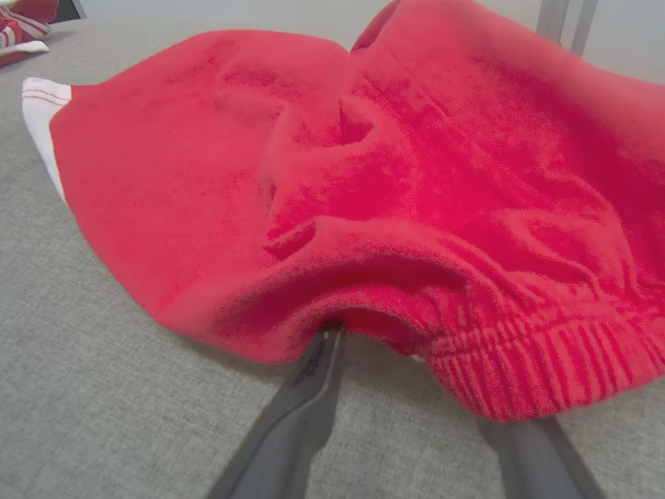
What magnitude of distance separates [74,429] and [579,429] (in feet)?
0.49

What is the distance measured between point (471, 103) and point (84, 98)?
0.652 ft

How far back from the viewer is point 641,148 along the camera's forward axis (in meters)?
0.09

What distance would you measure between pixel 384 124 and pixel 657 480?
0.419 ft

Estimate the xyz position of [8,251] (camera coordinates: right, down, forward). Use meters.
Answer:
(-0.137, 0.001, 0.189)

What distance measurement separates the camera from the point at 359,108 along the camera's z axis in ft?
0.46

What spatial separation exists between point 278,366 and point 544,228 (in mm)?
87

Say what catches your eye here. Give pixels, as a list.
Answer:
- elastic waistband [609,343]

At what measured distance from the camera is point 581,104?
10.3 centimetres

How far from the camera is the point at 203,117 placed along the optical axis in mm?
193

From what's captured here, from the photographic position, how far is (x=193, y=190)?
16.6cm

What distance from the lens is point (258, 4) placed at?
0.70 meters

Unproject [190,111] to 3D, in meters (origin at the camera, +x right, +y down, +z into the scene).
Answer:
(-0.065, -0.064, 0.198)

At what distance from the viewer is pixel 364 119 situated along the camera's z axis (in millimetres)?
135

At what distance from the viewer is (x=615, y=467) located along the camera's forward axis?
0.298ft

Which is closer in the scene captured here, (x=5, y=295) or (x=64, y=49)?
(x=5, y=295)

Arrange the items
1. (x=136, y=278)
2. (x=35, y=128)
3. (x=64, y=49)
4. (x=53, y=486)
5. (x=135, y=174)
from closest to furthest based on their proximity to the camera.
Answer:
(x=53, y=486) < (x=136, y=278) < (x=135, y=174) < (x=35, y=128) < (x=64, y=49)

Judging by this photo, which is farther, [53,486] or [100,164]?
[100,164]
